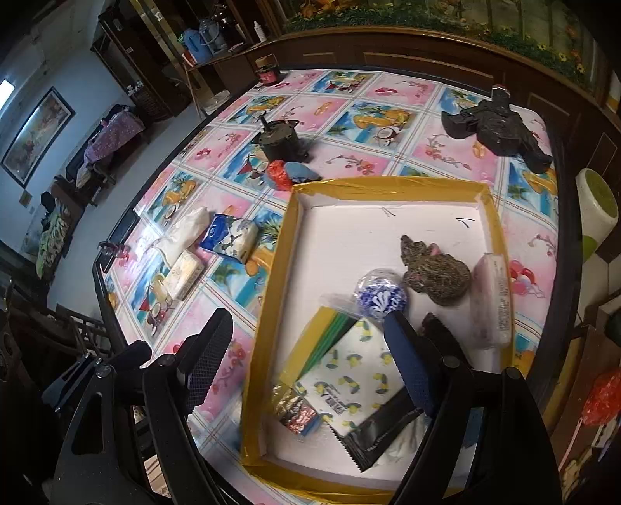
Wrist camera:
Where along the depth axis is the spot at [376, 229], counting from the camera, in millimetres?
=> 259
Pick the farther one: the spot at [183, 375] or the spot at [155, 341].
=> spot at [155, 341]
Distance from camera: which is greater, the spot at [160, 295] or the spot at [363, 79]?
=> spot at [363, 79]
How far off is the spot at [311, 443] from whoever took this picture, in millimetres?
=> 178
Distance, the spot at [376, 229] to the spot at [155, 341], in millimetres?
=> 344
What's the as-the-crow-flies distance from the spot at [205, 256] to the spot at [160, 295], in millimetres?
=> 104
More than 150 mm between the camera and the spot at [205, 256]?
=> Yes.
